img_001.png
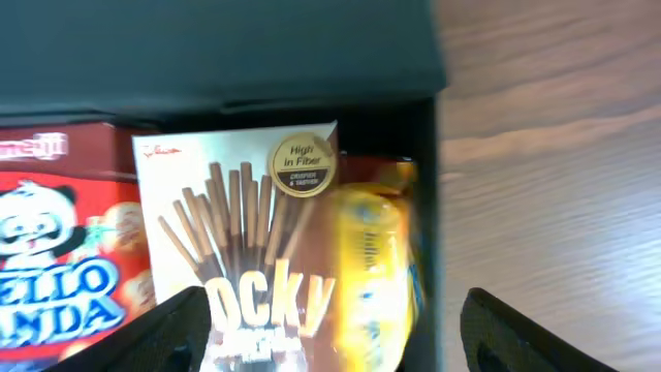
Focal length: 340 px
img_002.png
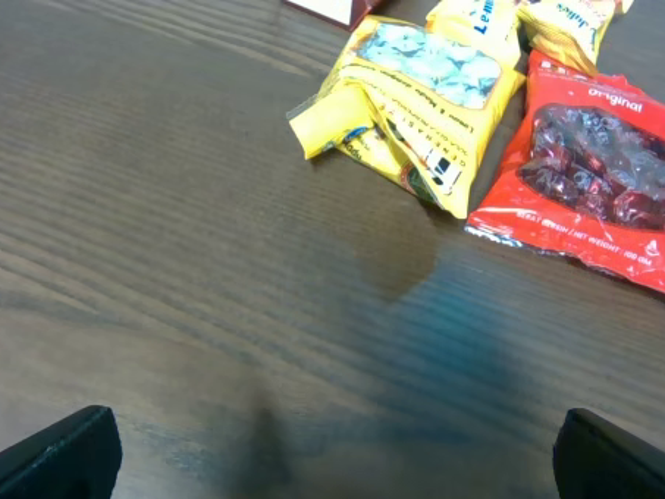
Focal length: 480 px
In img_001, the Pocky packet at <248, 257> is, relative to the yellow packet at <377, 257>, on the left.
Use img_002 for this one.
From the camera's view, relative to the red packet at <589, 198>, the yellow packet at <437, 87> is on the left.
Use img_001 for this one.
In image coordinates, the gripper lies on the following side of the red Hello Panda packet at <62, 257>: right.
